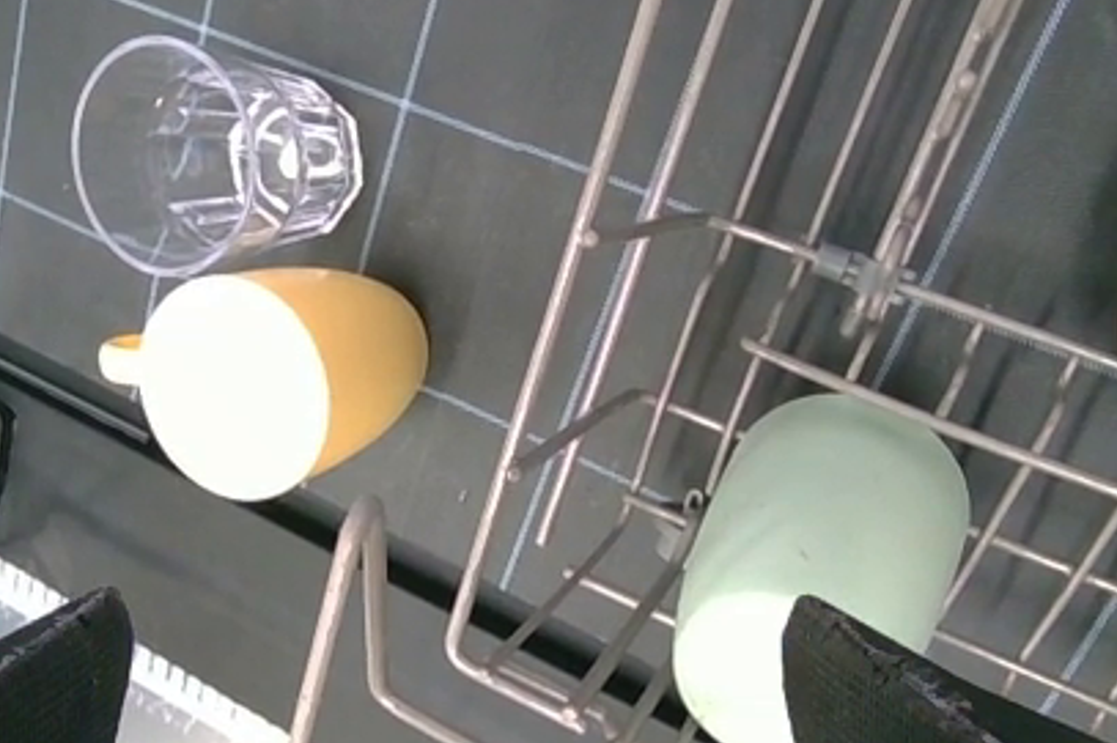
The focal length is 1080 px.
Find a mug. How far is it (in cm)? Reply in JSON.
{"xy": [270, 371], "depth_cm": 37.2}
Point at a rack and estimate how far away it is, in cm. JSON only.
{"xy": [1082, 599], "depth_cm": 37.4}
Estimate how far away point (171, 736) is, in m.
0.581
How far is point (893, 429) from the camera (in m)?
0.319
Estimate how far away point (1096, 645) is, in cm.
37.7
